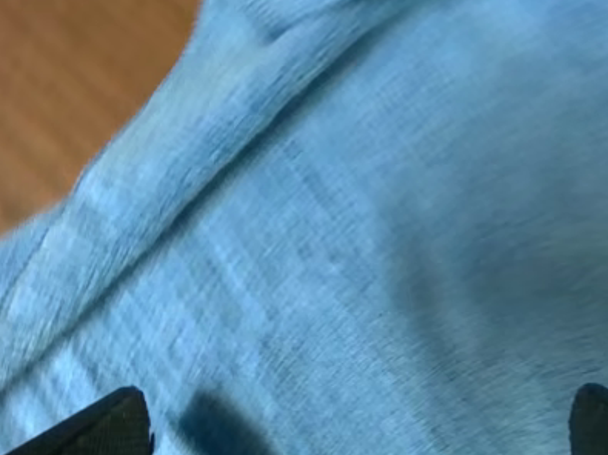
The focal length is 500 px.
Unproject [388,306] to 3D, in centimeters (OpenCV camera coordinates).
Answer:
(2.8, 2.6, 16.2)

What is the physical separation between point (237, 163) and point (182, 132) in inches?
0.82

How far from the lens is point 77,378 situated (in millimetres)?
188

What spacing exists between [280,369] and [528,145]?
11.0 centimetres

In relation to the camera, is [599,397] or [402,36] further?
[402,36]

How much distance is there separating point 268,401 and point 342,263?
0.053 meters

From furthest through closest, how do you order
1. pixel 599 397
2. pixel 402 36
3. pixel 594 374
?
1. pixel 402 36
2. pixel 594 374
3. pixel 599 397

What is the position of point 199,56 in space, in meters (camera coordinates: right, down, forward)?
(-0.036, -0.060, 0.181)

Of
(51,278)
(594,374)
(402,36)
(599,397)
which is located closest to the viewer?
(599,397)

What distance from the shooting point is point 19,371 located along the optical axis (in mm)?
195

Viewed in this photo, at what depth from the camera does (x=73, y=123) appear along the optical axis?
19.5 centimetres

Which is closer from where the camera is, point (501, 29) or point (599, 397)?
point (599, 397)

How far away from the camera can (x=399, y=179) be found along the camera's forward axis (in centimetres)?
16.3

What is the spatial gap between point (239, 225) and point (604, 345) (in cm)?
12.5

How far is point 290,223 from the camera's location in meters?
0.171

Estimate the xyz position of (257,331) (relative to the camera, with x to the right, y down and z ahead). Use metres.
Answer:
(-0.015, 0.035, 0.171)

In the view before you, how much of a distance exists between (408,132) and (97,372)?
0.455 ft

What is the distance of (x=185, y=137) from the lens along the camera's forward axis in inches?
6.89

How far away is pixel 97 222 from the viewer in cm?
18.3

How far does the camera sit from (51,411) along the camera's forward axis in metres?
0.191

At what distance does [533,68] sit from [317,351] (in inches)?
4.61

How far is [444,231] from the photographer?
0.524 feet

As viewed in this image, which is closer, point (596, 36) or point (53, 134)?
point (596, 36)
